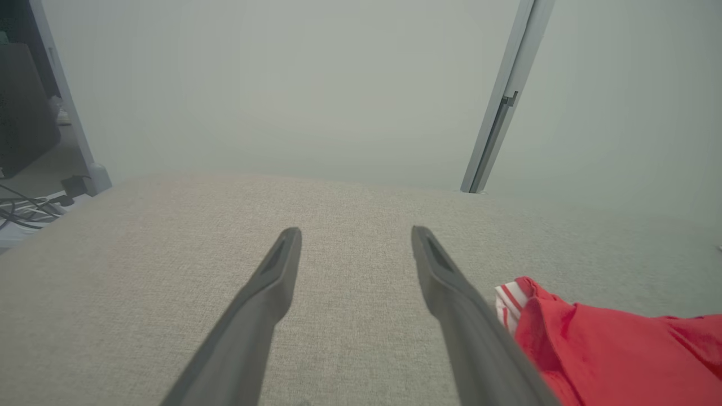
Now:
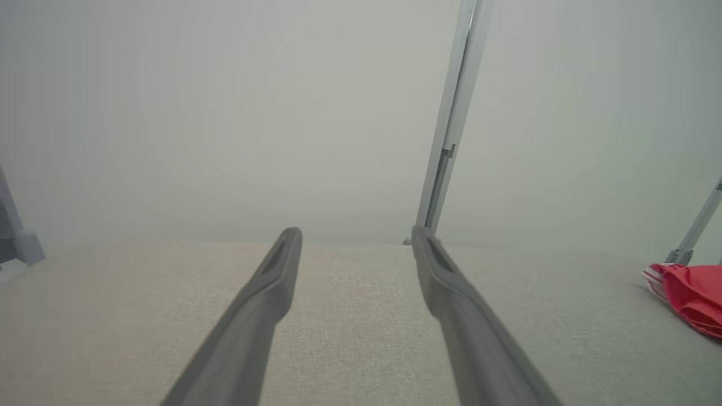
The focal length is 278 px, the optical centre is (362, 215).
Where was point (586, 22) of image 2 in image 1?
out of view
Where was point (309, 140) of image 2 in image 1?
[362, 81]
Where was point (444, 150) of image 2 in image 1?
[505, 98]
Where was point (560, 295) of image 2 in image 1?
[626, 246]
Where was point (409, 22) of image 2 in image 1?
out of view
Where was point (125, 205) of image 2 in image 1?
[185, 143]
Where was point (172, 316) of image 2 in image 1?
[247, 228]
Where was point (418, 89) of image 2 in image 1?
[484, 26]
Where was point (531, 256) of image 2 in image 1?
[593, 210]
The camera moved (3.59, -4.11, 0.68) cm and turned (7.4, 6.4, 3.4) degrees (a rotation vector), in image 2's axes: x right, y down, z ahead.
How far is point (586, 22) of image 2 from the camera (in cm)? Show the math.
Match in image 1: out of view, so can't triangulate
Depth by eye ≈ 61.4 cm
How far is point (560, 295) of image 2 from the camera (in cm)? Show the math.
Match in image 1: (626, 246)
Lens distortion: too large to triangulate
Depth by eye ≈ 36.3 cm
